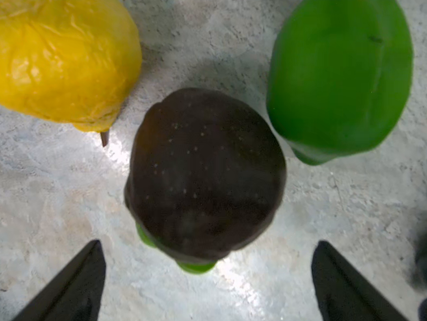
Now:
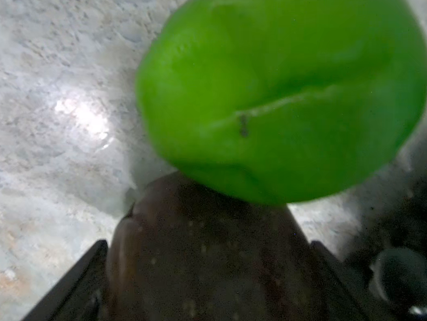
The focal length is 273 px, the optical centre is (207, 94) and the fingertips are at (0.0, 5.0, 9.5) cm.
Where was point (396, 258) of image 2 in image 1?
out of view
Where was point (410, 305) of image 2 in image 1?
out of view
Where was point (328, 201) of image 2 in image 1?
[414, 188]
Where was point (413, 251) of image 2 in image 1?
out of view
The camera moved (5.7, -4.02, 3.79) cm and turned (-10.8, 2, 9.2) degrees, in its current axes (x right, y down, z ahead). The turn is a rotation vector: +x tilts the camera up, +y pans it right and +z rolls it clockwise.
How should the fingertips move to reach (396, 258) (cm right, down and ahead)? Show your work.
Same point in image 1: out of view, so can't triangulate
Estimated depth ≈ 8.6 cm
Right of the camera ≈ 6.0 cm
Down from the camera ≈ 4.8 cm
From the fingertips = (right, down, depth) − fingertips = (6.0, 4.8, 8.6) − (0.0, 5.0, 9.5) = (6.0, -0.2, -0.9) cm
If I closed now, would that point be between the fingertips? no
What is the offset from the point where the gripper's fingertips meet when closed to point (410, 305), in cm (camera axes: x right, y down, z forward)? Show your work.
Same point in image 1: out of view, so can't triangulate
Estimated depth ≈ 8.2 cm
Right of the camera ≈ 6.1 cm
Down from the camera ≈ 5.9 cm
From the fingertips = (right, down, depth) − fingertips = (6.1, 5.9, 8.2) − (0.0, 5.0, 9.5) = (6.1, 0.9, -1.3) cm
If I closed now, would that point be between the fingertips? no
